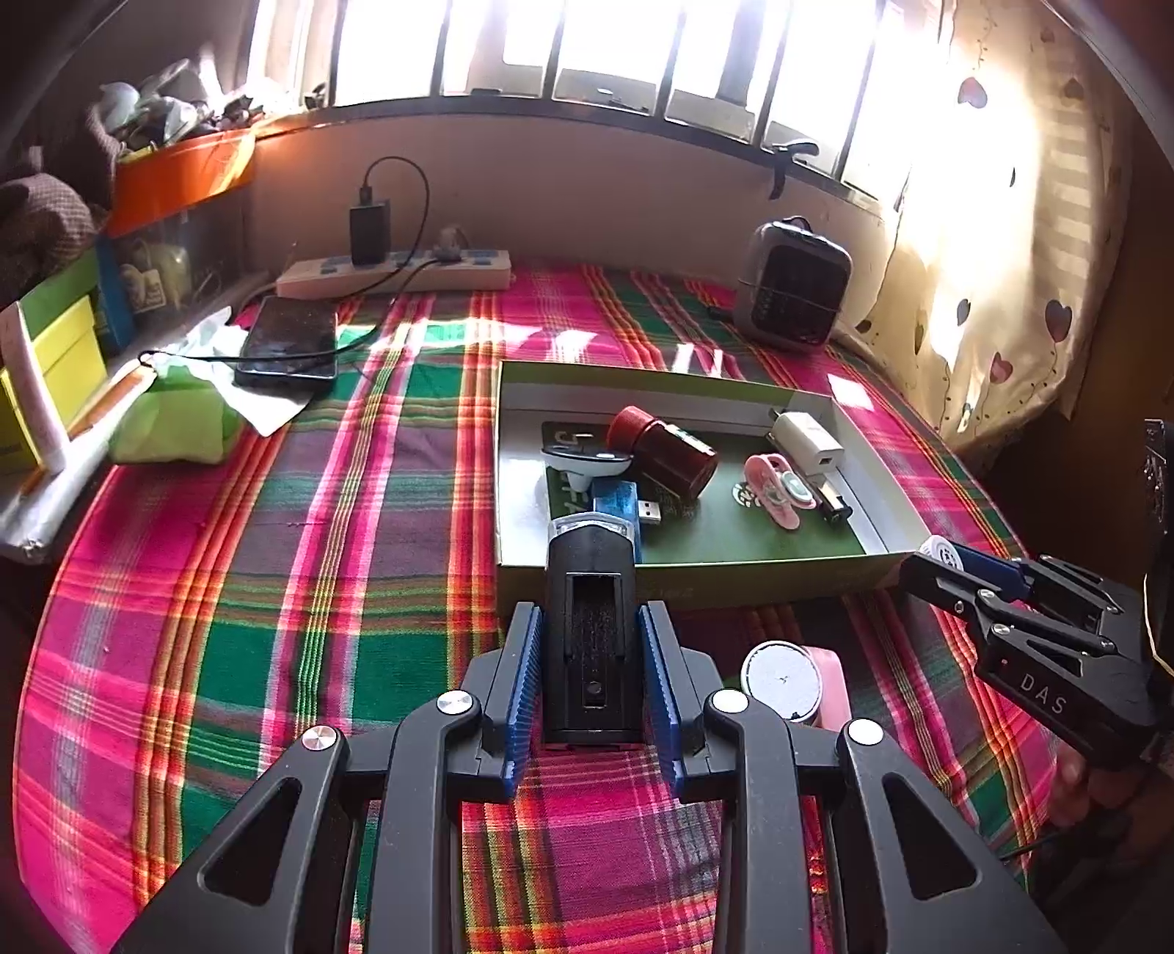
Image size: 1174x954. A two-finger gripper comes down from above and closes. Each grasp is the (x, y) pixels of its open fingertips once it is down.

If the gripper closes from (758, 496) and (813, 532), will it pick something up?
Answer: No

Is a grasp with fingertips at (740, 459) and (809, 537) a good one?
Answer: Yes

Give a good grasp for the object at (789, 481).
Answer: [[729, 452], [814, 549]]

